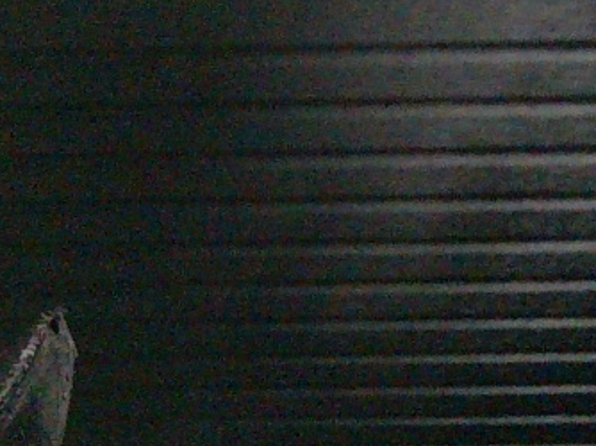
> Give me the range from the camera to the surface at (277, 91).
28.4 centimetres
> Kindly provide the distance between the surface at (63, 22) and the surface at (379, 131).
13.1 centimetres
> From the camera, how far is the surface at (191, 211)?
31.4 centimetres
